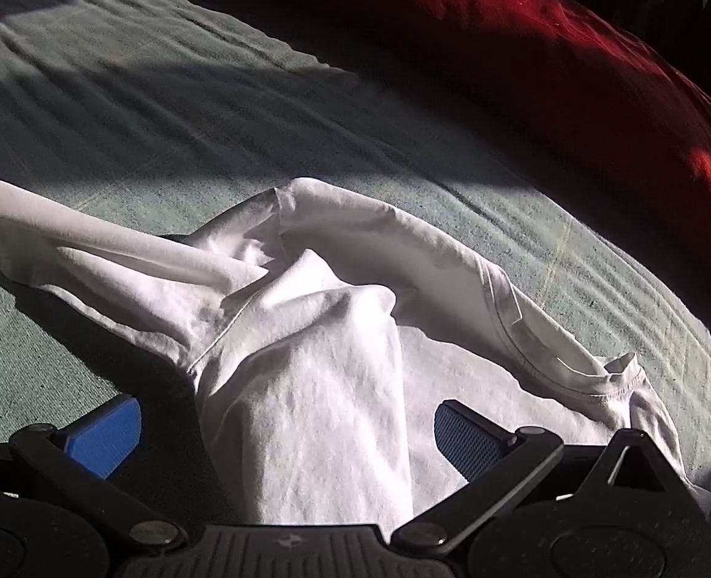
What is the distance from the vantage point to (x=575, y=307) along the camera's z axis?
1.202 feet

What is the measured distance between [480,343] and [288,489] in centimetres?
18.1

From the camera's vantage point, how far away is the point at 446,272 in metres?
0.307

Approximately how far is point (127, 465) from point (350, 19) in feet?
1.791

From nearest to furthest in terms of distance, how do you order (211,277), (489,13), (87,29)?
(211,277)
(87,29)
(489,13)

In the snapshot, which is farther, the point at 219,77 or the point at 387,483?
the point at 219,77

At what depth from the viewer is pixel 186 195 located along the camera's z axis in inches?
12.60

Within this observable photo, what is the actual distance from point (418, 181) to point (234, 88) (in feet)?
0.659

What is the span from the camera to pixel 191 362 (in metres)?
0.240

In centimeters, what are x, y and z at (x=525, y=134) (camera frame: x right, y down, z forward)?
(20.9, -18.3, 50.2)

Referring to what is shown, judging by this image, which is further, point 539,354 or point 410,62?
point 410,62

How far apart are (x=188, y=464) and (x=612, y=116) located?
0.548 m

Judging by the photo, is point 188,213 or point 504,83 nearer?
point 188,213

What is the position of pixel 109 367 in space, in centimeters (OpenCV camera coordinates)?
(-14.1, 4.6, 23.3)

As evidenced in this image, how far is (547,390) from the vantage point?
0.308m

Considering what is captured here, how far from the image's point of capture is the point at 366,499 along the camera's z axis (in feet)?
0.639

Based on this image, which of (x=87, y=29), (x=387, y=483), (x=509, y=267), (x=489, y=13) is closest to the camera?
(x=387, y=483)

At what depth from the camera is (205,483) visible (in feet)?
0.705

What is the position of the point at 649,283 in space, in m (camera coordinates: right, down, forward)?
(0.323, -0.007, 0.422)

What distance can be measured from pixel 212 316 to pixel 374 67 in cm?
38.2

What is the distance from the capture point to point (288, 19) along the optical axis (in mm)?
522

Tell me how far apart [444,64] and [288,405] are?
0.456 meters

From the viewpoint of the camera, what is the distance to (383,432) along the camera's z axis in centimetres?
22.5
